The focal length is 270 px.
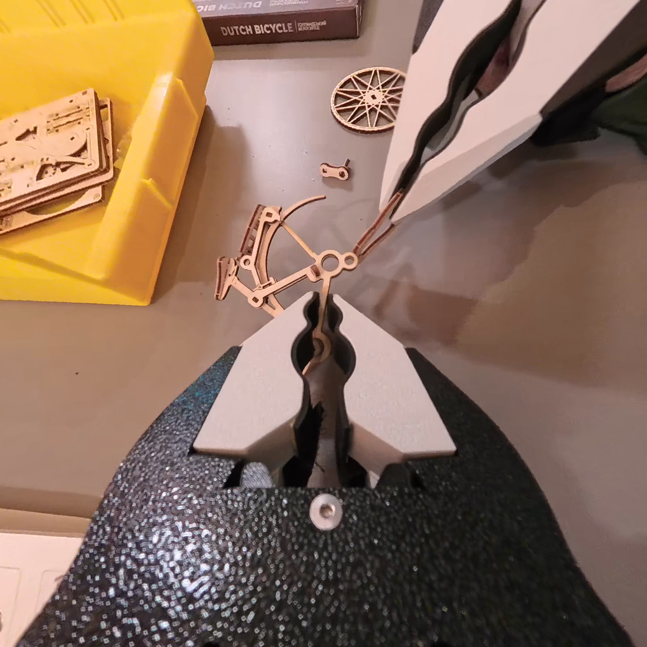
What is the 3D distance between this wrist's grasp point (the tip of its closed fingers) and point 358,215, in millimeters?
69

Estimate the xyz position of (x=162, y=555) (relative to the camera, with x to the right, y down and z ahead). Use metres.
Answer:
(-0.026, 0.038, 0.044)

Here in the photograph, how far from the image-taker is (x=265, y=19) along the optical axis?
0.230 metres

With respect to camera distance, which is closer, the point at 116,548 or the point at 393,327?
the point at 116,548

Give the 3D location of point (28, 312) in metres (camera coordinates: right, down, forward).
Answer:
(-0.204, -0.007, 0.188)

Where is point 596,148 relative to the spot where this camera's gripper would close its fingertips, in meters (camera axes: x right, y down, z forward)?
(0.178, -0.099, 0.025)

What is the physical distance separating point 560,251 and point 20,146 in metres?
0.389

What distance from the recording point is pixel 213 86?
23.8 centimetres

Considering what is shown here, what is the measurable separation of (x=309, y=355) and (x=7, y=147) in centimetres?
30.1

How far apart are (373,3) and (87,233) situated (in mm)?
316

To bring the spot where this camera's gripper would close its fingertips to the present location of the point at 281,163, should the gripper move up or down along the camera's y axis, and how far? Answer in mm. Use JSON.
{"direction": "up", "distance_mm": 105}

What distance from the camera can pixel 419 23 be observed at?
0.377ft

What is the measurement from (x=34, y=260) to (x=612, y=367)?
265 millimetres

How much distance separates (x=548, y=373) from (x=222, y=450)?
0.161m

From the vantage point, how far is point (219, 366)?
0.088 meters

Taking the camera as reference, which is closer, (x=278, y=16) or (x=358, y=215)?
(x=358, y=215)

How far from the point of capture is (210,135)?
0.220m

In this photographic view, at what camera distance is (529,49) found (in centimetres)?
10.1

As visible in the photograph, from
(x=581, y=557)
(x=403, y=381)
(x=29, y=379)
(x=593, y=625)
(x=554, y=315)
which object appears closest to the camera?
(x=593, y=625)

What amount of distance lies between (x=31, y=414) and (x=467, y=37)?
0.296 meters

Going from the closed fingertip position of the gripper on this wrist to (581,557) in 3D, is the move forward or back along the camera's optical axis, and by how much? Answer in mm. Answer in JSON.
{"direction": "back", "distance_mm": 34}

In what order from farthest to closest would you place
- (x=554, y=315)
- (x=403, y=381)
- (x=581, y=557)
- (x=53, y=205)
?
1. (x=53, y=205)
2. (x=554, y=315)
3. (x=581, y=557)
4. (x=403, y=381)

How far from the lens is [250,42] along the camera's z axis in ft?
0.808

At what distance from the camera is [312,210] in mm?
188

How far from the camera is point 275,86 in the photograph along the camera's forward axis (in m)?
0.228

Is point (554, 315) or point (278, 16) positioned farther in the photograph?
point (278, 16)

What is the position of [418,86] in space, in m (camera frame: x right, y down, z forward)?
(0.042, -0.104, 0.119)
